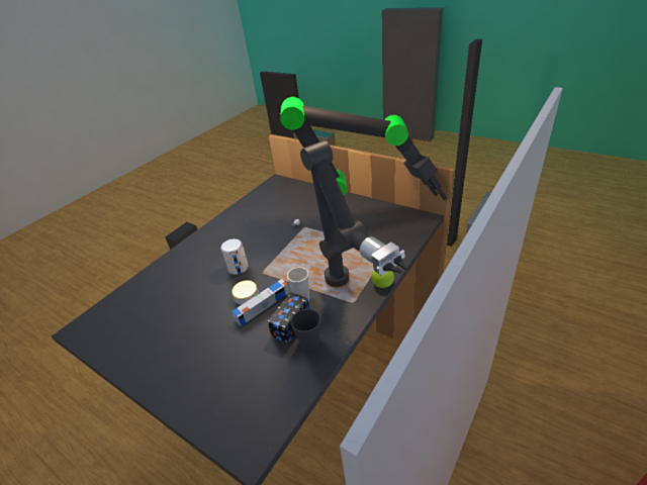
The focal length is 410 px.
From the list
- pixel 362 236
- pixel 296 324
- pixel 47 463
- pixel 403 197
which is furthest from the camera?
pixel 47 463

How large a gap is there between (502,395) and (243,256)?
1.455 metres

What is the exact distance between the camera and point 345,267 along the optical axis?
137.2cm

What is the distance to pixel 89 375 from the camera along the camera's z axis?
2.316m

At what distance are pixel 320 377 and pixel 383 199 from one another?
2.990 ft

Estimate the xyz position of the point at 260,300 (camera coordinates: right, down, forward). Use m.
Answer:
(-0.199, 0.183, 1.278)

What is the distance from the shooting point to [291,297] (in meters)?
1.242

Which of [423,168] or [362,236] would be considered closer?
[362,236]

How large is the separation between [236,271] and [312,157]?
21.91 inches

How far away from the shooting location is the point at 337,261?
4.263ft

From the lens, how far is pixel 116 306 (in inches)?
54.58

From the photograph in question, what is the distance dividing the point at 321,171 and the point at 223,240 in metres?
0.676

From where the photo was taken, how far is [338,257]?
50.83 inches

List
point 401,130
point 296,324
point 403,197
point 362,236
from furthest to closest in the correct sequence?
1. point 403,197
2. point 401,130
3. point 296,324
4. point 362,236

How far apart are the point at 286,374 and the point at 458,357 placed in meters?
0.471

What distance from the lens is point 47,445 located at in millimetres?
2008

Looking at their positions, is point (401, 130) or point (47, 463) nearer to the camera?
point (401, 130)

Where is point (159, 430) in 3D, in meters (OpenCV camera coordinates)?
(-0.813, 0.934, 2.007)

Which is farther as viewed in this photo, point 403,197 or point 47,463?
point 47,463

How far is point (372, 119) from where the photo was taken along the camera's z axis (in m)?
1.366

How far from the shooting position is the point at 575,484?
1.644m

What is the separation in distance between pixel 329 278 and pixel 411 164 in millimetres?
512

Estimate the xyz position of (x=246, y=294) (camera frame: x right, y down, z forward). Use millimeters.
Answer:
(-252, 169, 1319)
